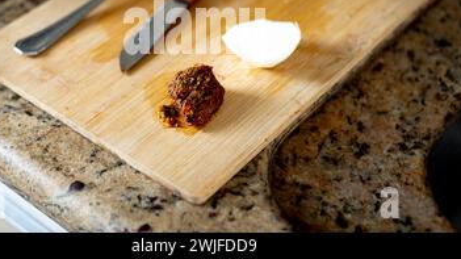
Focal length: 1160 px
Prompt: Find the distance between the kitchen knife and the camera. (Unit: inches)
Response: 35.8

